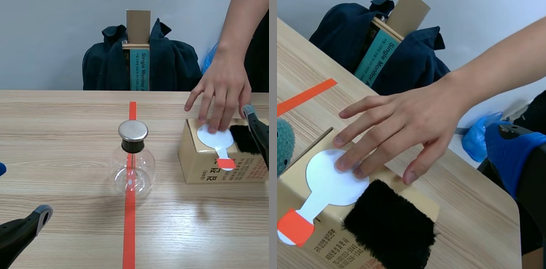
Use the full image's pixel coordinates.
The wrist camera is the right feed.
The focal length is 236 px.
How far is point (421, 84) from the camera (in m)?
0.62
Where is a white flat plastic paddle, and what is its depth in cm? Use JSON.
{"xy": [332, 182], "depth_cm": 24.9}
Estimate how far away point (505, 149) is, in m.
0.10
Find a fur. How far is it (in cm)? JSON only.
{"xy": [390, 227], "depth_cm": 24.3}
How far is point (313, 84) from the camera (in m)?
0.48
